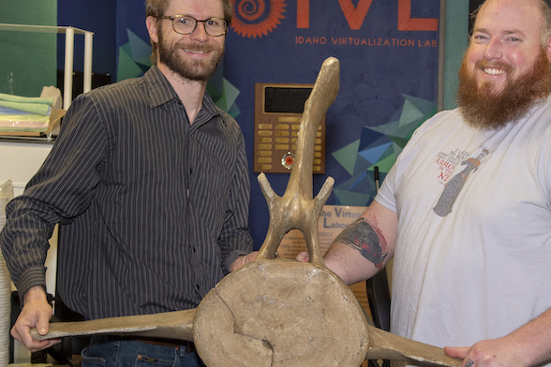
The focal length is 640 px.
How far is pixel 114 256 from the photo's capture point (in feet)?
5.03

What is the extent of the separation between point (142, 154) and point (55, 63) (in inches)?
56.2

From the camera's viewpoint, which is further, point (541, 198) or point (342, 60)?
point (342, 60)

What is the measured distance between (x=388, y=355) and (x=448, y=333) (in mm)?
376

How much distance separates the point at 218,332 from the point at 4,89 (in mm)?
2144

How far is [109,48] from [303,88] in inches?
47.8

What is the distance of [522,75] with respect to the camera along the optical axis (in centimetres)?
147

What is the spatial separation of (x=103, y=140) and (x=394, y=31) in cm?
285

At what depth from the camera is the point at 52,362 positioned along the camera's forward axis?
2157 millimetres

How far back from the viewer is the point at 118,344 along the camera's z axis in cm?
150

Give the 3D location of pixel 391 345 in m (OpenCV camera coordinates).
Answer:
(0.19, 0.27, 1.04)

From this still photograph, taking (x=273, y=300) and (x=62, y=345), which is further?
(x=62, y=345)

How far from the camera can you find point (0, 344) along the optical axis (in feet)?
6.68

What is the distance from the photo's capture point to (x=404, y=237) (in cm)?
151

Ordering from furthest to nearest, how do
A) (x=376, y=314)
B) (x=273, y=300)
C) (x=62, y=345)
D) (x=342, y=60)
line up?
1. (x=342, y=60)
2. (x=376, y=314)
3. (x=62, y=345)
4. (x=273, y=300)

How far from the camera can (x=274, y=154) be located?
405 centimetres

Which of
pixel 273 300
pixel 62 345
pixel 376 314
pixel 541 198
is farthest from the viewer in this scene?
pixel 376 314

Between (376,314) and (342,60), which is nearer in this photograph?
(376,314)

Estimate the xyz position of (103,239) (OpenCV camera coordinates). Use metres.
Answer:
(-0.41, 0.13, 1.55)

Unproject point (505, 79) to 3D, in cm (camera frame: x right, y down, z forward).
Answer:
(53, -24, 147)

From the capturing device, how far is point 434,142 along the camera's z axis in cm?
157

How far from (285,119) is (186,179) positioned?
2.48 meters

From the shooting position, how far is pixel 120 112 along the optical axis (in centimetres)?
156
